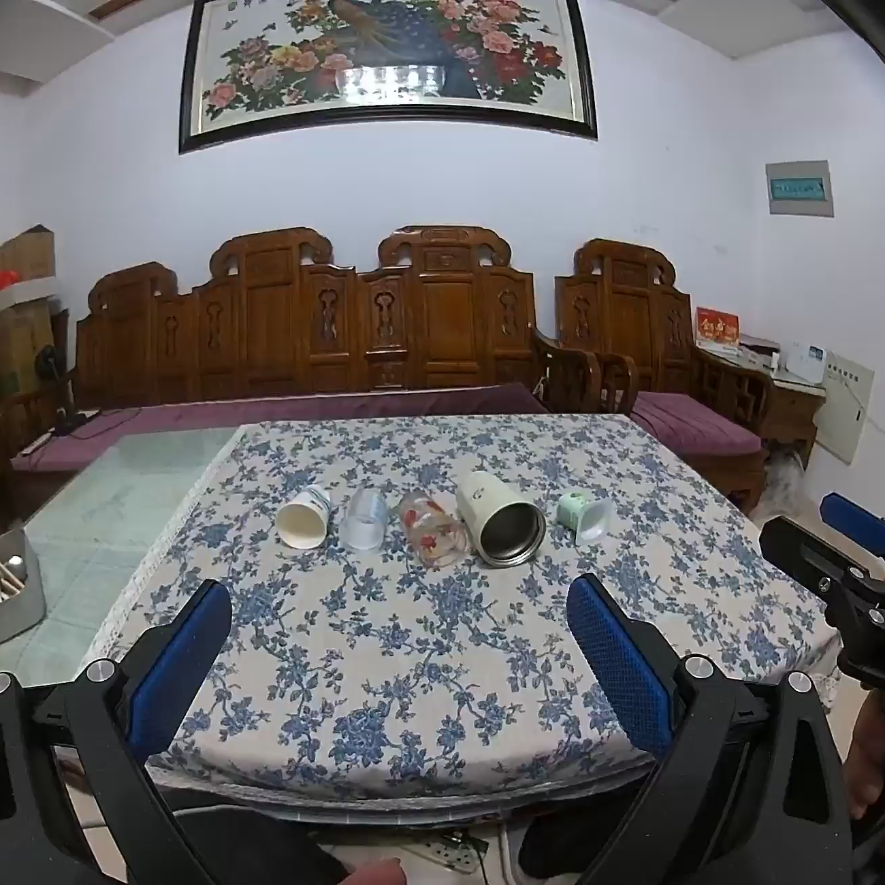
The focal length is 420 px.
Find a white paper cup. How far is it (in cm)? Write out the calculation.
Location: (304, 519)
Opposite edges: (278, 512), (329, 522)
Apparent span = √((329 − 278)² + (522 − 512)²) = 52 px
Real span ≈ 7.1 cm
Depth = focal length × real span / apparent span = 420 × 7.1 / 52 = 57.3 cm
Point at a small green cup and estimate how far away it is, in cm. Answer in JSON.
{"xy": [585, 518], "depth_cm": 53.1}
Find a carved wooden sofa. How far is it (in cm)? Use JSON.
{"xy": [333, 327], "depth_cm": 156.9}
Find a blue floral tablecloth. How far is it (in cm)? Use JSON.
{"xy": [401, 654], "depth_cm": 39.2}
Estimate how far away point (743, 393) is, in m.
1.21
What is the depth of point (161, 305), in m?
1.53
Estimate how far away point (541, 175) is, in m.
1.37
